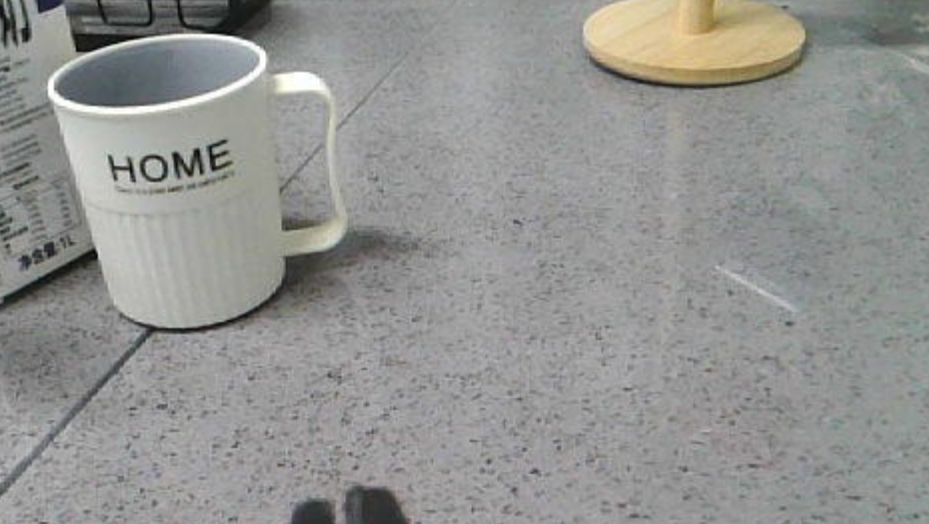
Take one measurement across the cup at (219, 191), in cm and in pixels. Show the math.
Real span ≈ 11.5 cm
Endpoints: (172, 36), (254, 307)
Span in pixels = √((254 - 172)² + (307 - 36)²) = 283 px
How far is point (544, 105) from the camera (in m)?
0.555
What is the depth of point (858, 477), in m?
0.297
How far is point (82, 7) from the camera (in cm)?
77.6
